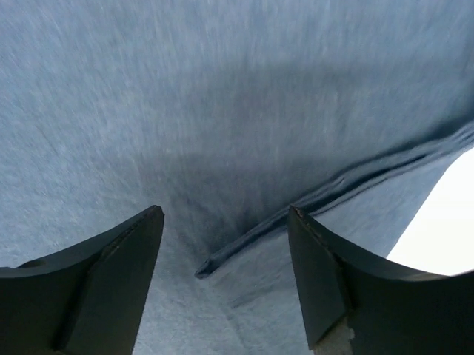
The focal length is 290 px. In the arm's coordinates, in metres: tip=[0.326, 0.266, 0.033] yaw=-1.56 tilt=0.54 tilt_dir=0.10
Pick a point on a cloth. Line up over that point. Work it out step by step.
Cloth: pixel (221, 112)
Where the gripper would land: (227, 199)
Gap right in the picture ≈ -0.003 m
Gap up in the picture ≈ 0.049 m
Picture right, in the arm's axes = (cos(yaw), sin(yaw)) = (cos(-1.56), sin(-1.56)) = (0.011, -1.000)
Picture up, in the arm's axes = (-sin(yaw), cos(yaw)) = (1.000, 0.011)
Move = gap right × picture right + gap up × picture up = -0.003 × (0.011, -1.000) + 0.049 × (1.000, 0.011) = (0.049, 0.004) m
New position = tip + move = (0.326, 0.266) + (0.049, 0.004) = (0.375, 0.270) m
Length of the move = √(0.049² + 0.004²) = 0.049 m
Lined up already (within 0.02 m)? 0.049 ≥ 0.02, so no
